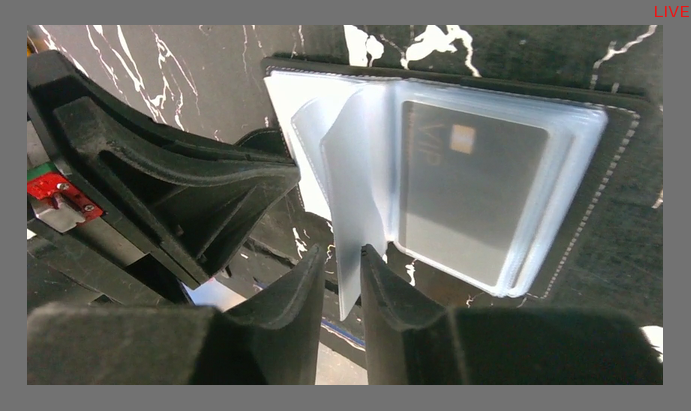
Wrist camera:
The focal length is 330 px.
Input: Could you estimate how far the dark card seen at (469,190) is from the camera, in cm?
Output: 13.4 centimeters.
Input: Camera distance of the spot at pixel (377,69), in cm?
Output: 13.6 centimeters.
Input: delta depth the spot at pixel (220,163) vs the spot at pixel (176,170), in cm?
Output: 3.2 centimeters.
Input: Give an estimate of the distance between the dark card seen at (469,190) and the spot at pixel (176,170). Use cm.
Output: 11.5 centimeters.
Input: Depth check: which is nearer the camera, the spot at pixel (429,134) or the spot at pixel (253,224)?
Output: The spot at pixel (429,134).
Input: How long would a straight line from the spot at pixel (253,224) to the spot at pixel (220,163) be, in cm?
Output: 4.7 centimeters.
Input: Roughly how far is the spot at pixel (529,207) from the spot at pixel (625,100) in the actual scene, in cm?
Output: 4.5 centimeters.
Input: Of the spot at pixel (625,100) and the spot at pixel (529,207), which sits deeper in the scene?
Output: The spot at pixel (529,207).
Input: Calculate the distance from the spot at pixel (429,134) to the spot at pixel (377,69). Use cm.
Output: 3.6 centimeters.
